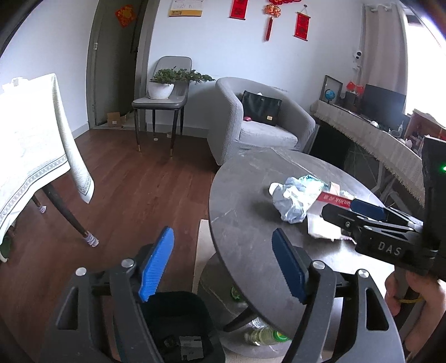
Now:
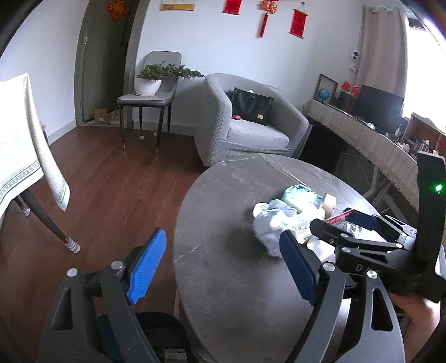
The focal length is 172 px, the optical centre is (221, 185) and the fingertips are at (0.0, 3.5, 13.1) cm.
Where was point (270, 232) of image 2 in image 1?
[283, 200]
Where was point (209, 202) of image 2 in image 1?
[233, 182]
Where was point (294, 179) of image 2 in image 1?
[302, 169]
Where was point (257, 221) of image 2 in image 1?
[274, 192]
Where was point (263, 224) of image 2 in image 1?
[279, 195]
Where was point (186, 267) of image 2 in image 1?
[220, 226]
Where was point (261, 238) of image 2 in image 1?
[276, 205]
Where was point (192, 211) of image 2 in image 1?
[221, 187]
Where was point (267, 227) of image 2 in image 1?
[281, 197]
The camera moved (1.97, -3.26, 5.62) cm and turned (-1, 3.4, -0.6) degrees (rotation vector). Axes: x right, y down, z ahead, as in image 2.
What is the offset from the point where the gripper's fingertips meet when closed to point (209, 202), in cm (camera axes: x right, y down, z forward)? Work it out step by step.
Same point in image 1: (233, 182)
Lens distortion: small
With the camera's turn undone = (233, 182) rotated by (1, -3.4, 0.6) degrees = (223, 179)
Shift in y = 179 - 202 = -23 px
Pixels from centre = 179 - 185 = -6 px
Depth = (focal length * move down - pixels from centre * move ahead) / shift = (172 * (-3.26) - (-6) * 5.62) / (-23) = (-560.72 - (-33.72)) / (-23) = -527 / (-23) = 22.9 cm
Right of the camera = (x - centre x) * depth / focal length = (209 - 221) * 22.9 / 172 = -1.6 cm
Down from the camera = (y - centre y) * depth / focal length = (202 - 185) * 22.9 / 172 = 2.3 cm
Offset = (right, down, depth) - fingertips = (-1.6, 2.3, 22.9) - (0.0, 3.5, 13.1) = (-1.6, -1.2, 9.8) cm
If I closed now, would that point be between the fingertips? no
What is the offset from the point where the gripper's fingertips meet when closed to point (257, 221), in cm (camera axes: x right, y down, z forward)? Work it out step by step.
Same point in image 1: (274, 192)
Lens distortion: small
With the camera's turn undone = (274, 192) rotated by (1, -3.4, 0.6) degrees = (263, 189)
Shift in y = 189 - 221 = -32 px
Pixels from centre = 189 - 185 = 4 px
Depth = (focal length * move down - pixels from centre * move ahead) / shift = (172 * (-3.26) - 4 * 5.62) / (-32) = (-560.72 - 22.48) / (-32) = -583.2 / (-32) = 18.2 cm
Right of the camera = (x - centre x) * depth / focal length = (257 - 221) * 18.2 / 172 = 3.8 cm
Down from the camera = (y - centre y) * depth / focal length = (221 - 185) * 18.2 / 172 = 3.8 cm
Offset = (right, down, depth) - fingertips = (3.8, 3.8, 18.2) - (0.0, 3.5, 13.1) = (3.8, 0.3, 5.1) cm
If I closed now, would that point be between the fingertips? no
